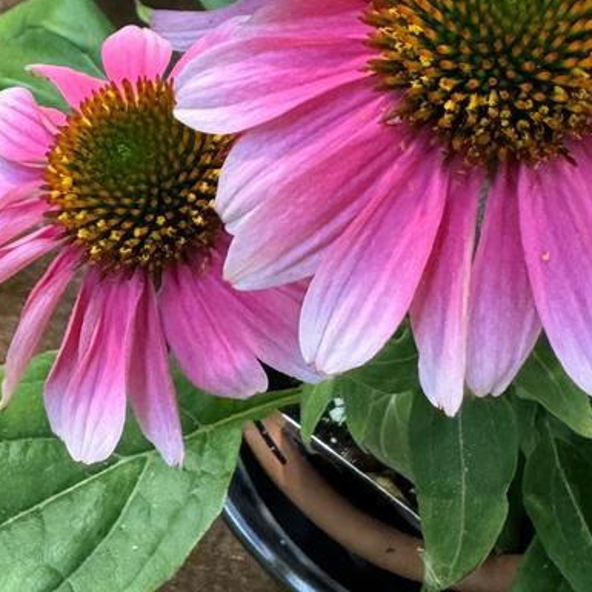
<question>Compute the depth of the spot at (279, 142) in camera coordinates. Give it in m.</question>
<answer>About 0.300 meters</answer>
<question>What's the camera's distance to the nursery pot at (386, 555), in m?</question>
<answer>About 0.439 meters</answer>
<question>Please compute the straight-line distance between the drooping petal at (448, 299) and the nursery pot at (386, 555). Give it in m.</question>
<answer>About 0.161 meters</answer>
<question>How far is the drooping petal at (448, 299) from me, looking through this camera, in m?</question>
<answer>About 0.297 meters</answer>
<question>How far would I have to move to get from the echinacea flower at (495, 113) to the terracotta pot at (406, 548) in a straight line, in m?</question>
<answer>About 0.165 meters</answer>
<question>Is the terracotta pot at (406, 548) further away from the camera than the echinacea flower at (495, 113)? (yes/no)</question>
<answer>Yes</answer>
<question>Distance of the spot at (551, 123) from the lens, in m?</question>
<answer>About 0.310 meters</answer>
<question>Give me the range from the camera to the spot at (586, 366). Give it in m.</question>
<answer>About 0.293 meters</answer>
